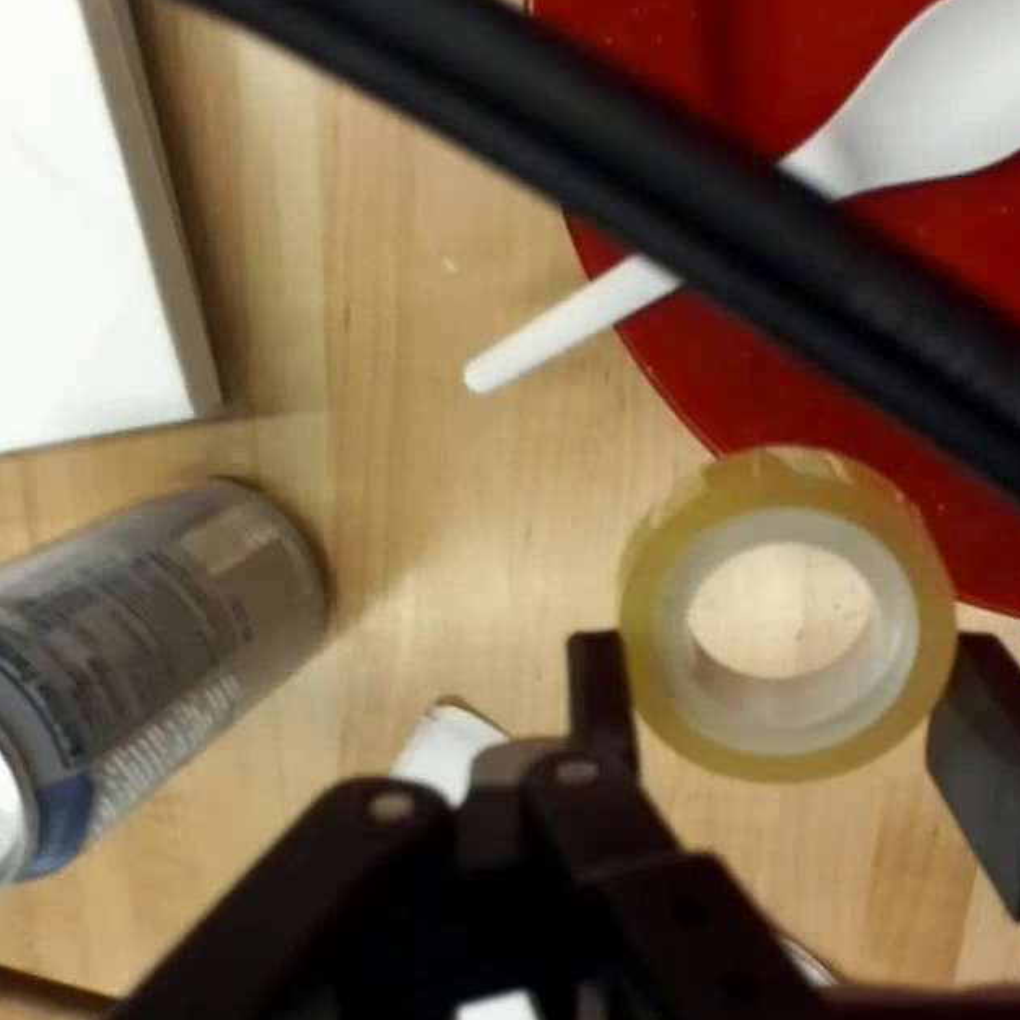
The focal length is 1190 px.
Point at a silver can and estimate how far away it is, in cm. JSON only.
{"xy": [132, 636], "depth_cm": 27.3}
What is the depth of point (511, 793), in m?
0.128
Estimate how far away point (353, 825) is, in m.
0.112
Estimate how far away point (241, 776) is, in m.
0.381
